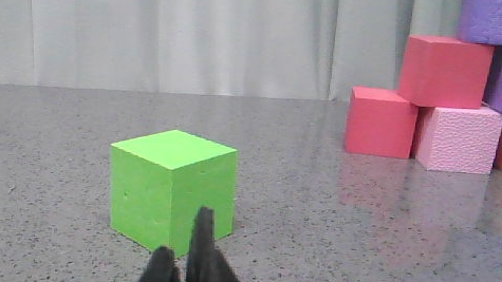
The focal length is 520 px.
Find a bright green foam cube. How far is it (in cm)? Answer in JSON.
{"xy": [167, 174], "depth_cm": 30.3}
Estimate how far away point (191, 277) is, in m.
0.116
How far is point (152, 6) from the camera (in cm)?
75.0
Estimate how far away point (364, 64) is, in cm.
77.4
